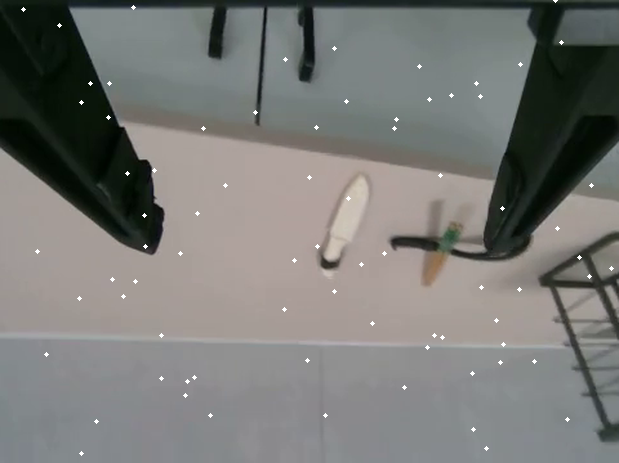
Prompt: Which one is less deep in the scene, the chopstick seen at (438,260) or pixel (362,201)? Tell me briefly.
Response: pixel (362,201)

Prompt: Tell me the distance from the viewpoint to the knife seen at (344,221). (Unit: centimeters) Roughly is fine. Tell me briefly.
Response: 41 centimeters from the camera.

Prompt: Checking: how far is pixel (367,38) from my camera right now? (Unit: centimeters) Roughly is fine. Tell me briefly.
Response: About 46 centimeters.

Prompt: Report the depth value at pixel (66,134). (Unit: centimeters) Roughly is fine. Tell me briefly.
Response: About 9 centimeters from the camera.

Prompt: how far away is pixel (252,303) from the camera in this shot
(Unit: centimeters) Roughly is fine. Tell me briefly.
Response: 64 centimeters, roughly.

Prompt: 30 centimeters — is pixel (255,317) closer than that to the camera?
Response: No

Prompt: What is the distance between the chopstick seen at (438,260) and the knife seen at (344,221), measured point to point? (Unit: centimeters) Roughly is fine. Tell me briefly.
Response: Approximately 14 centimeters.

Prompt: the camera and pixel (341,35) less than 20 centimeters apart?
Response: No

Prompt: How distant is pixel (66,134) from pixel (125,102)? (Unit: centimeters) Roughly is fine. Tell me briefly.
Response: It comes to 28 centimeters.

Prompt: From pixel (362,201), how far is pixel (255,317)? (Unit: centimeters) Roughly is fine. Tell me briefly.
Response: Around 39 centimeters.

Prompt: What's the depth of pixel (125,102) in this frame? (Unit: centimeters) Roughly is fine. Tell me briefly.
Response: 34 centimeters, roughly.

